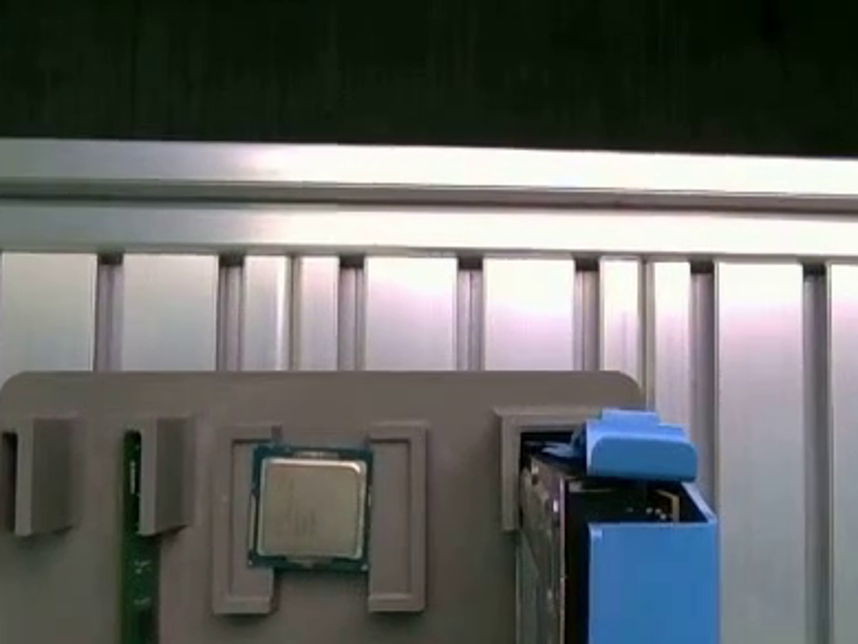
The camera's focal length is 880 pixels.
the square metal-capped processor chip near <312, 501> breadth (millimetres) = 35
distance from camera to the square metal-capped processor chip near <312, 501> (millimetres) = 265
